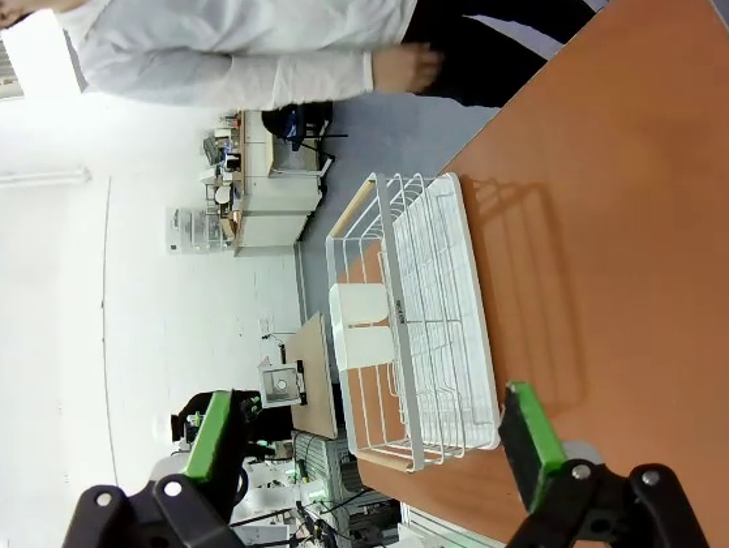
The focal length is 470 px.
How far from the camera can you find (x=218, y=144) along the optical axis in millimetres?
4629

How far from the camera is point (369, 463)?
1186 millimetres

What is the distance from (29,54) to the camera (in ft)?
10.416

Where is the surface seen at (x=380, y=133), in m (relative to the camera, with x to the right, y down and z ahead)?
(0.109, -1.013, 3.308)

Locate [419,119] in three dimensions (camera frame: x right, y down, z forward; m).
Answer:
(0.325, -0.930, 2.723)

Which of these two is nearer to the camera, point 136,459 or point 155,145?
point 136,459

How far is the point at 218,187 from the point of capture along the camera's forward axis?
14.751 ft

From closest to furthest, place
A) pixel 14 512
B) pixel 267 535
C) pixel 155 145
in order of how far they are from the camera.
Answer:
pixel 267 535
pixel 14 512
pixel 155 145

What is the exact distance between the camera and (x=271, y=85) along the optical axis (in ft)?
2.563

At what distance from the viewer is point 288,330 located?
203.28 inches

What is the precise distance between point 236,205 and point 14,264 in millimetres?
2606

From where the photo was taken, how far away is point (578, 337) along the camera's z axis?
1.602 feet

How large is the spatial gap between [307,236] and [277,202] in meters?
0.770

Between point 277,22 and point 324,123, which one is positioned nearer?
point 277,22

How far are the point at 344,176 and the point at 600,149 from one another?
3.750 metres

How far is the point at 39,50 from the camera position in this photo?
3195 millimetres

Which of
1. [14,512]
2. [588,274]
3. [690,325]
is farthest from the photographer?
[14,512]

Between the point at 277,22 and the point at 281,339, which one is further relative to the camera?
the point at 281,339

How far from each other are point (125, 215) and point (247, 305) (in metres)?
1.722

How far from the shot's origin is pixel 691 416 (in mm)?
337

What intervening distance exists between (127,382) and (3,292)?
1.723 m

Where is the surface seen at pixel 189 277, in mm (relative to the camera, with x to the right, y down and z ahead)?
(-1895, 30, 4883)

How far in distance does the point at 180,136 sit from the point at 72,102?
50.74 inches
